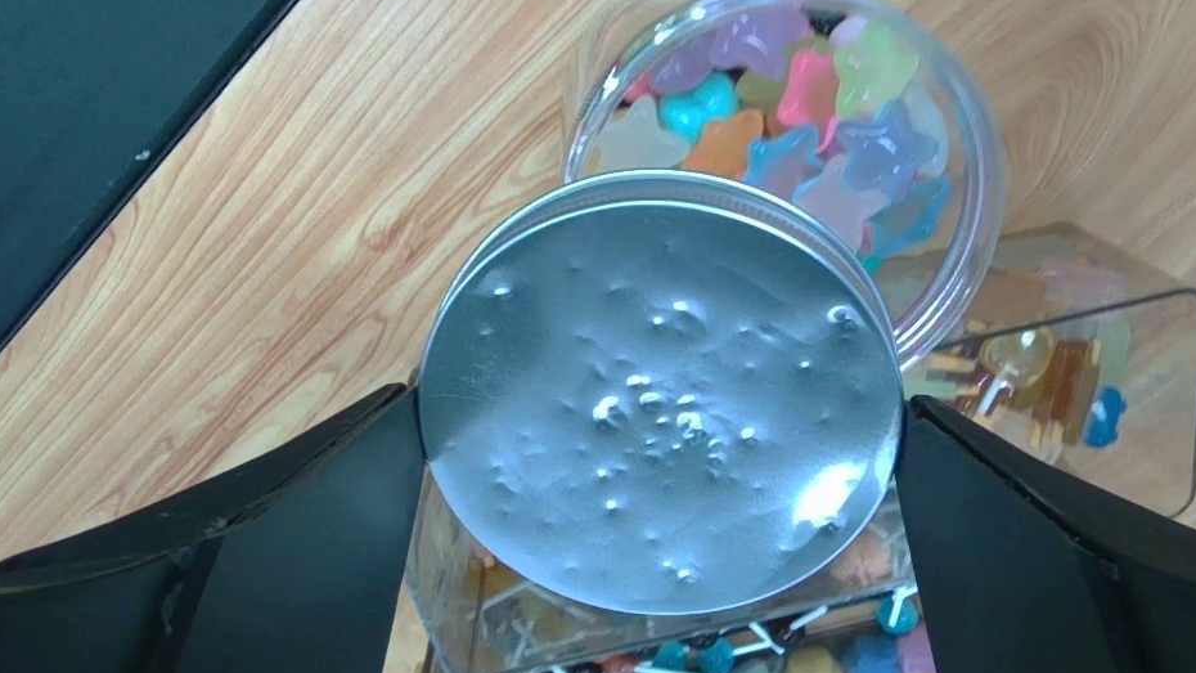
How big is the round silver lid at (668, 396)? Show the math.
Actual size ≈ 7.7 cm
Endpoints: (439, 315), (890, 474)
Size in the image = √((890 - 439)² + (474 - 315)²) = 478 px
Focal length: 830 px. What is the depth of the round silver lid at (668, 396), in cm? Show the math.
Distance = focal length × actual size / size in the image = 830 × 7.7 / 478 = 13.4 cm
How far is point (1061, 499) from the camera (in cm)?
9.2
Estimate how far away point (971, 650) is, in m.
0.11
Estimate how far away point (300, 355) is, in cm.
26.3
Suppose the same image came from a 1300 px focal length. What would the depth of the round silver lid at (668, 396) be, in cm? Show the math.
Distance = focal length × actual size / size in the image = 1300 × 7.7 / 478 = 20.9 cm
